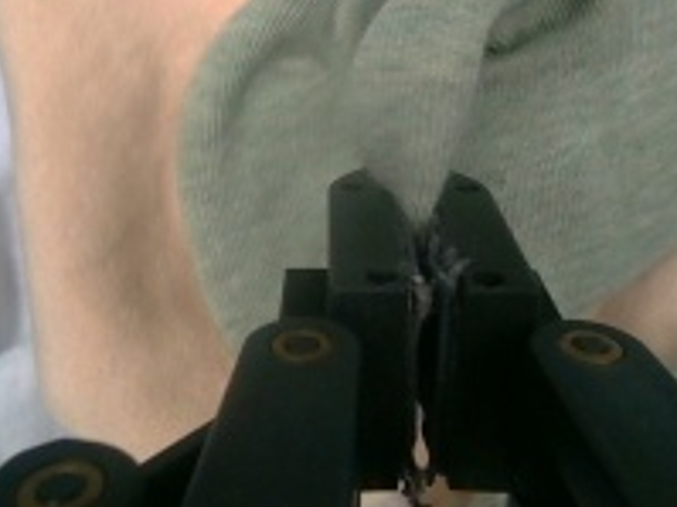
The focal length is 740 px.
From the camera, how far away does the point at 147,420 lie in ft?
0.413

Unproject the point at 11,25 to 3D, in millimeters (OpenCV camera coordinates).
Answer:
(-48, -34, 106)

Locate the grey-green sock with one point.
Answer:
(559,79)

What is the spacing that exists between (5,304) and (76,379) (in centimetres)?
3.0

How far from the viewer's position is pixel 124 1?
0.109m

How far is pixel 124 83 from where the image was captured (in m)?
0.113

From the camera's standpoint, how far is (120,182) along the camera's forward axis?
117 millimetres

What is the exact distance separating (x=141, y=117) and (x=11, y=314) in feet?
0.173

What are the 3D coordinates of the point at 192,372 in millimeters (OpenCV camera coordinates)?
(-25, 20, 128)

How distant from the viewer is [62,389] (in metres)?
0.123

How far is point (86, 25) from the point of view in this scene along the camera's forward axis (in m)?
0.108

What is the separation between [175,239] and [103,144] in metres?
0.019

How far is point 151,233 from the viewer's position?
12.2 cm

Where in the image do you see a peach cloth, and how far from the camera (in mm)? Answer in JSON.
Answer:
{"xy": [93, 110], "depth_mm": 112}

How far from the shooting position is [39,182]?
0.113 m
